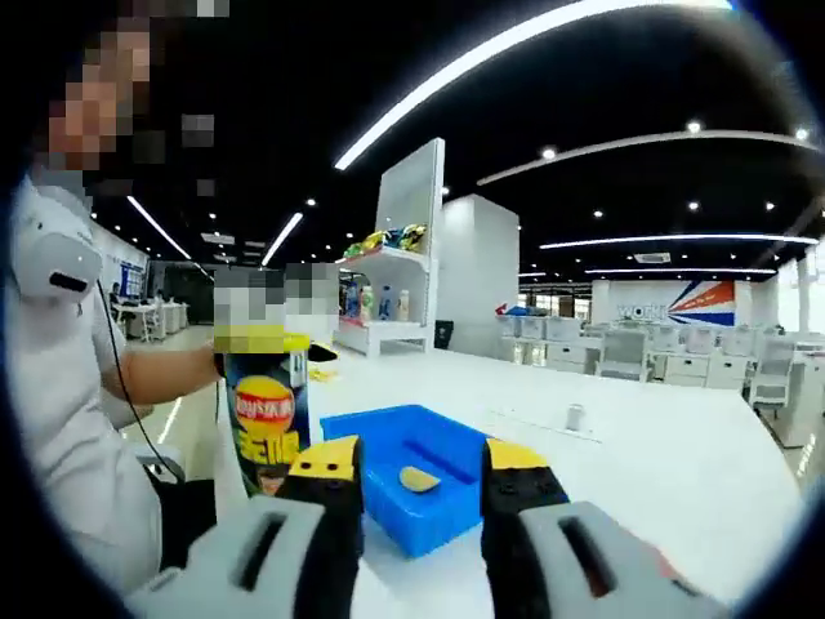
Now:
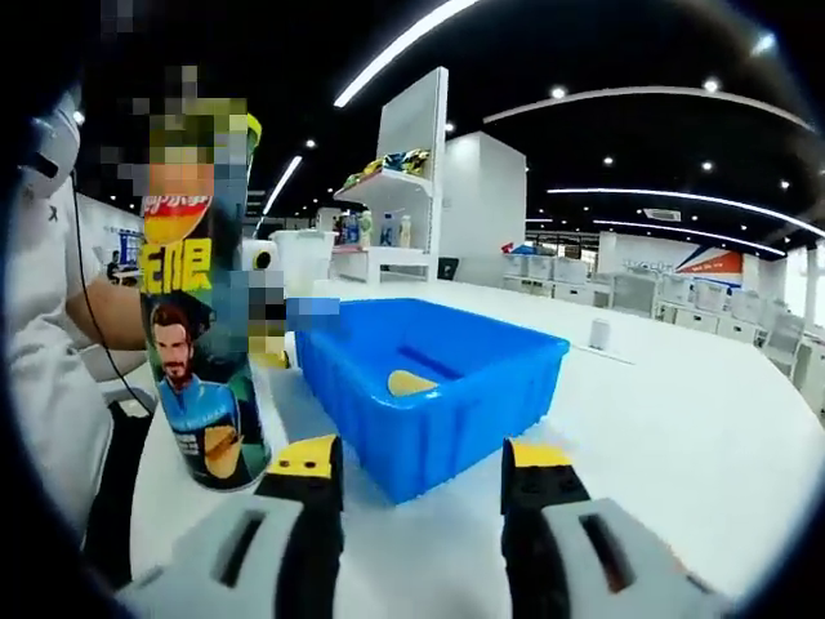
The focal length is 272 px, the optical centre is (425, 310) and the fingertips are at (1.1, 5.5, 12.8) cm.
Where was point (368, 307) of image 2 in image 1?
[378, 416]
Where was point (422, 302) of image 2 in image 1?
[423, 409]
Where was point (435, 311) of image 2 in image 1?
[434, 419]
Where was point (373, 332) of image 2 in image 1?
[384, 433]
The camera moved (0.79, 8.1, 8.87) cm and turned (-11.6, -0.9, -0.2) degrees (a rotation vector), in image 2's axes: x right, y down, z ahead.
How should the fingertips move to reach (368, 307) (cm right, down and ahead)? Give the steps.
Match in image 1: (378, 416)
Lens distortion: too large to triangulate
Depth ≈ 32.2 cm
Right of the camera ≈ -7.0 cm
Down from the camera ≈ -0.4 cm
From the fingertips = (right, down, depth) − fingertips = (-7.0, -0.4, 32.2) − (1.1, 5.5, 12.8) = (-8.1, -5.9, 19.4) cm
Would closing now pinch that exact spot? no
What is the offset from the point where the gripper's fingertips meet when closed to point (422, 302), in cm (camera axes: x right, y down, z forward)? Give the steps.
Match in image 1: (423, 409)
Lens distortion: too large to triangulate
Depth ≈ 34.2 cm
Right of the camera = (x − centre x) × depth ÷ focal length = (422 − 425) × 34.2 ÷ 272 = -0.4 cm
Down from the camera = (y − centre y) × depth ÷ focal length = (302 − 310) × 34.2 ÷ 272 = -1.0 cm
From the fingertips = (right, down, depth) − fingertips = (-0.4, -1.0, 34.2) − (1.1, 5.5, 12.8) = (-1.5, -6.5, 21.4) cm
Would closing now pinch that exact spot? no
